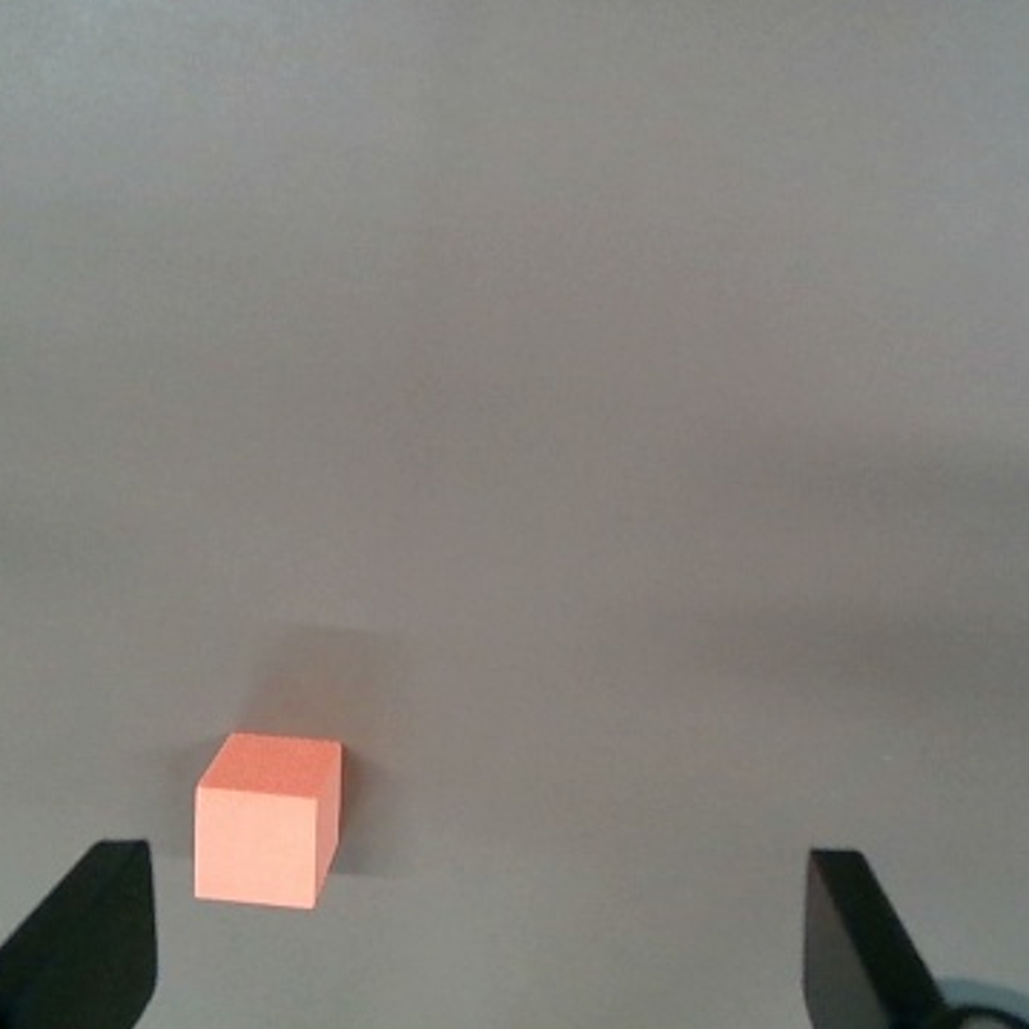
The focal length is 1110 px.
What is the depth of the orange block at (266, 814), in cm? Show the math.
True span: about 8.1 cm
Edge pixels: (260, 901), (273, 738)
Span in pixels = sqrt((273 - 260)^2 + (901 - 738)^2) = 164 px
Distance from the camera = focal length * true span / span in pixels = 1110 * 8.1 / 164 = 54.8 cm
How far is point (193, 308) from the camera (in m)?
0.538
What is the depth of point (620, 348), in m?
0.541
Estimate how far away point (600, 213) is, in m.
0.525
